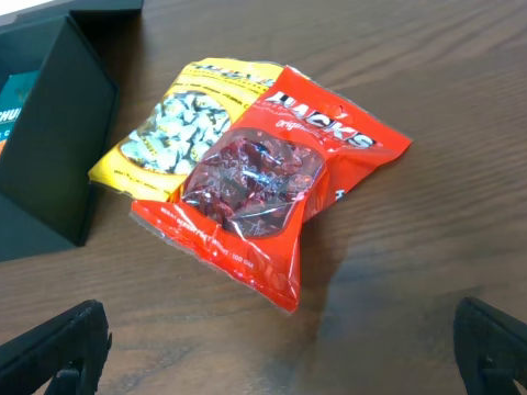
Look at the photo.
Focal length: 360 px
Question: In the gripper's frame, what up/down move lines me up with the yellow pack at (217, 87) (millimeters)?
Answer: up by 32 millimeters

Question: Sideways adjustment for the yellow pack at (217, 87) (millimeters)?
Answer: left by 47 millimeters

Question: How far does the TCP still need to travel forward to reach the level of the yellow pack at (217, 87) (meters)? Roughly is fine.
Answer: about 0.22 meters

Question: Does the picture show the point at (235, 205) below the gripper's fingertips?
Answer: no

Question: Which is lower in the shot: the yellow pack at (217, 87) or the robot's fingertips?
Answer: the robot's fingertips

